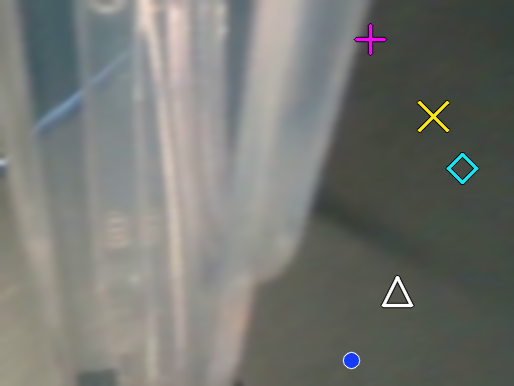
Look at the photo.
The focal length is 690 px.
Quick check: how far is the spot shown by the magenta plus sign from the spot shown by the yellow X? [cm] About 2.7 centimeters
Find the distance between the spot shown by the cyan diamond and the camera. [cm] About 19.5 centimeters
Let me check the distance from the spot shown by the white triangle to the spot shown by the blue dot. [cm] About 2.4 centimeters
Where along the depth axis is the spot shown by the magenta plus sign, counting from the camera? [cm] About 19.3 centimeters
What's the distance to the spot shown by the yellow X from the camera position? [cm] About 19.4 centimeters
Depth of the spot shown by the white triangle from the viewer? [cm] About 20.0 centimeters
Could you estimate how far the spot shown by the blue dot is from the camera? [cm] About 20.4 centimeters
